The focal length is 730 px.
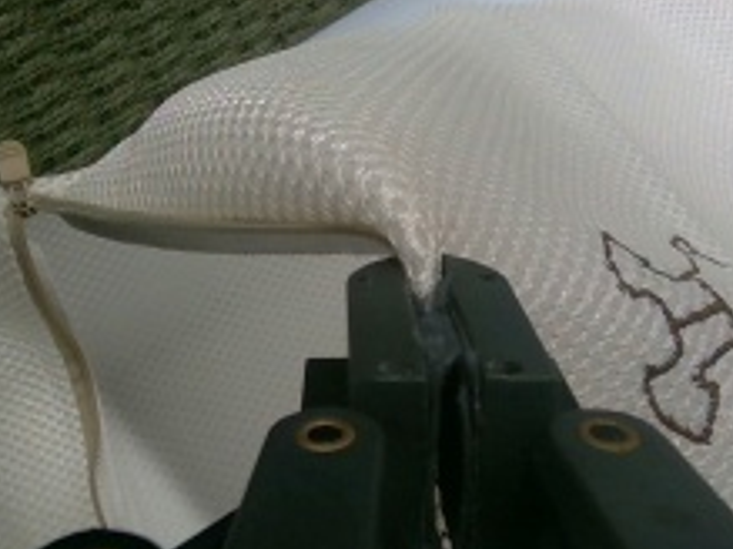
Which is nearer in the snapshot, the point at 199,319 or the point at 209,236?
the point at 209,236

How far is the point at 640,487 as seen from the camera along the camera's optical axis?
64 mm

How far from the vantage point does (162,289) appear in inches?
10.12

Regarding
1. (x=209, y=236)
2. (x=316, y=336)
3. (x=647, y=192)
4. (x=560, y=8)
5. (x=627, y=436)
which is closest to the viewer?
(x=627, y=436)

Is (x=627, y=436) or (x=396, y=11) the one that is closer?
(x=627, y=436)

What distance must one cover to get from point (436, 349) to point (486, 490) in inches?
0.73

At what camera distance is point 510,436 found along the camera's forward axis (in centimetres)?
7.6

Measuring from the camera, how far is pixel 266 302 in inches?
10.16

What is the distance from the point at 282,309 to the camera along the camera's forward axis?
0.844 feet

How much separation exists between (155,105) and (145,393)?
5.75 inches

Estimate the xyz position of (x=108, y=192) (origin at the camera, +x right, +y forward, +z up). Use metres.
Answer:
(-0.061, 0.172, 0.019)

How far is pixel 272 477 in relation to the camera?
2.57 inches

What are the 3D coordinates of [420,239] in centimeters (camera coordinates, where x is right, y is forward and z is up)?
(0.8, 11.0, 0.5)

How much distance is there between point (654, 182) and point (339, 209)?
0.206 meters

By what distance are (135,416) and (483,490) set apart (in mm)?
194

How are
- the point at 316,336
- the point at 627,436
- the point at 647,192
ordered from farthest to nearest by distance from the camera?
the point at 647,192 → the point at 316,336 → the point at 627,436

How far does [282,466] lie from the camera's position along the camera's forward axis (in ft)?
0.219

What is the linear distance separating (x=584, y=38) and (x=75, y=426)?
0.860 ft

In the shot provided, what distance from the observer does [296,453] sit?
68mm

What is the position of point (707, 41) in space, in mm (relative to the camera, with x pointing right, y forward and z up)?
(153, 325, 104)

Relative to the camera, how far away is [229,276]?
0.849ft

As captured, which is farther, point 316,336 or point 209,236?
point 316,336
